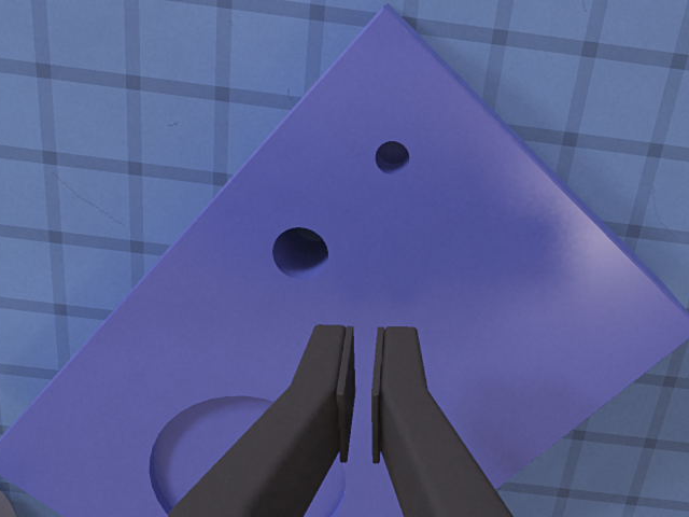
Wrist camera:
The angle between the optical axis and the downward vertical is 23 deg.
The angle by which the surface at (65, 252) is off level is 0 deg.
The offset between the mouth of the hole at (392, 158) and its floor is 0.9 centimeters.
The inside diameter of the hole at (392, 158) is 0.7 centimeters.
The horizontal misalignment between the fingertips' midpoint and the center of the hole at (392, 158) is 3.5 centimeters.
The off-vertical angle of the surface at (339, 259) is 90 deg.
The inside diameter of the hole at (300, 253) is 1.2 centimeters.
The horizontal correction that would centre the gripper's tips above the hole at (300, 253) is 2.1 centimeters.
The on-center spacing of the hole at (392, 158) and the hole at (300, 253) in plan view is 2.9 centimeters.
